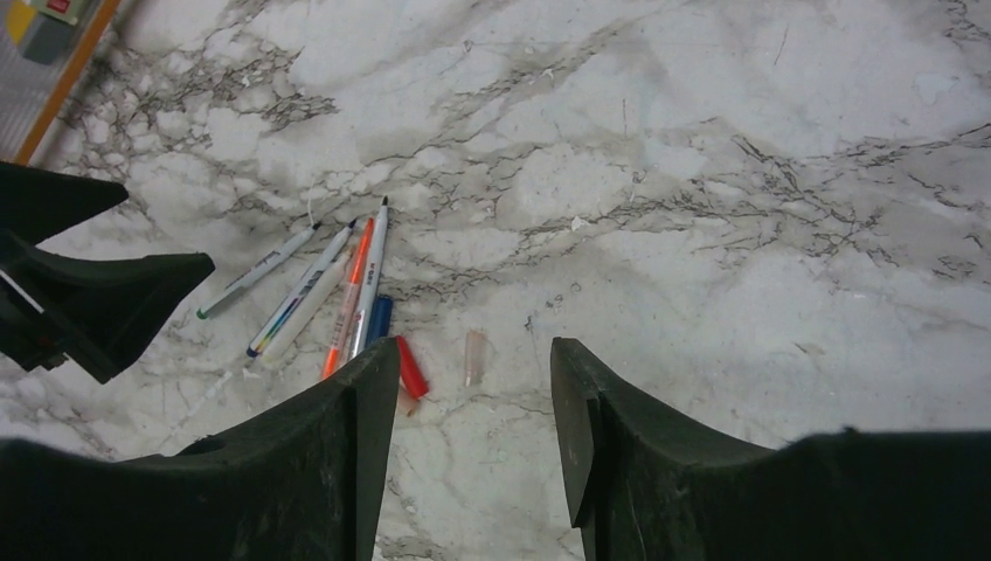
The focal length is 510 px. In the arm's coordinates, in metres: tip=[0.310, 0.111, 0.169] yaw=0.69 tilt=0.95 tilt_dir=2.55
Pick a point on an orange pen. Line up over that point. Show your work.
Orange pen: at (341, 326)
Where the gripper would land: (585, 320)
Error right in the image ≈ -0.165 m
Error up in the image ≈ -0.005 m
Image right, in the arm's axes = (cos(yaw), sin(yaw)) = (cos(0.69), sin(0.69)) = (0.771, 0.637)
Image up, in the arm's axes = (-sin(yaw), cos(yaw)) = (-0.637, 0.771)
Move = error right × image right + error up × image up = -0.165 × (0.771, 0.637) + (-0.005) × (-0.637, 0.771) = (-0.124, -0.109) m
Target = tip + move = (0.310, 0.111) + (-0.124, -0.109) = (0.186, 0.002) m
Length of the move = √((-0.124)² + (-0.109)²) = 0.165 m
Lined up already (within 0.02 m)? 0.165 ≥ 0.02, so no
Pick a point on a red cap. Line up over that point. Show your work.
Red cap: at (414, 382)
Where the gripper would land: (585, 320)
Error right in the image ≈ -0.110 m
Error up in the image ≈ -0.040 m
Image right, in the arm's axes = (cos(yaw), sin(yaw)) = (cos(0.69), sin(0.69)) = (0.771, 0.637)
Image up, in the arm's axes = (-sin(yaw), cos(yaw)) = (-0.637, 0.771)
Move = error right × image right + error up × image up = -0.110 × (0.771, 0.637) + (-0.040) × (-0.637, 0.771) = (-0.059, -0.101) m
Target = tip + move = (0.310, 0.111) + (-0.059, -0.101) = (0.251, 0.010) m
Length of the move = √((-0.059)² + (-0.101)²) = 0.117 m
Lined up already (within 0.02 m)? 0.117 ≥ 0.02, so no
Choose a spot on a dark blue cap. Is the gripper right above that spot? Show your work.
Dark blue cap: at (380, 320)
Where the gripper would land: (585, 320)
Error right in the image ≈ -0.134 m
Error up in the image ≈ -0.001 m
Image right, in the arm's axes = (cos(yaw), sin(yaw)) = (cos(0.69), sin(0.69)) = (0.771, 0.637)
Image up, in the arm's axes = (-sin(yaw), cos(yaw)) = (-0.637, 0.771)
Move = error right × image right + error up × image up = -0.134 × (0.771, 0.637) + (-0.001) × (-0.637, 0.771) = (-0.103, -0.086) m
Target = tip + move = (0.310, 0.111) + (-0.103, -0.086) = (0.207, 0.025) m
Length of the move = √((-0.103)² + (-0.086)²) = 0.134 m
Lined up (within 0.02 m)? 0.134 ≥ 0.02, so no
